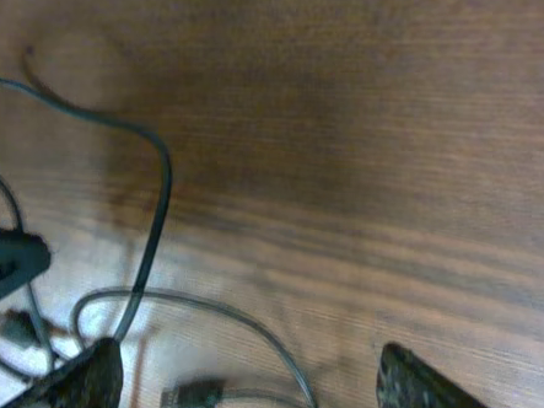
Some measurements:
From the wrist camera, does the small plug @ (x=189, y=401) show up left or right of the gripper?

left

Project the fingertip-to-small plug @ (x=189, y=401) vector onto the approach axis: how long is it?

0.068 m

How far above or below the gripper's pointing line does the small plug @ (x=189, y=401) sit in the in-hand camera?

down 0.095 m

